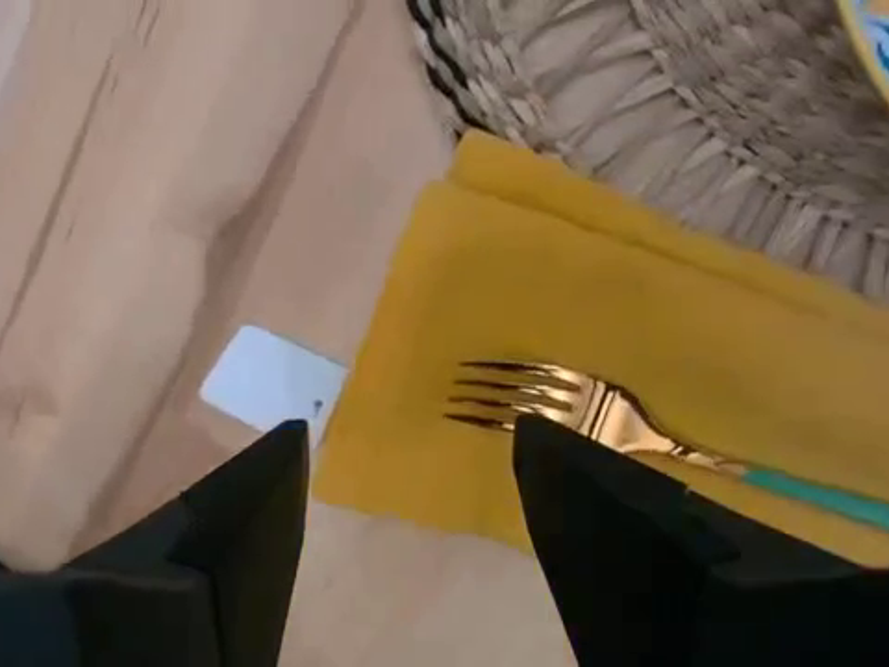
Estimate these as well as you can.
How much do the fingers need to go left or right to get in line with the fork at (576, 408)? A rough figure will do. right 6 centimeters
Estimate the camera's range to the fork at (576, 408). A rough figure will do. 19 centimeters
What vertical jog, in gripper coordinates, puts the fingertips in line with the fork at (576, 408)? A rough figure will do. down 3 centimeters
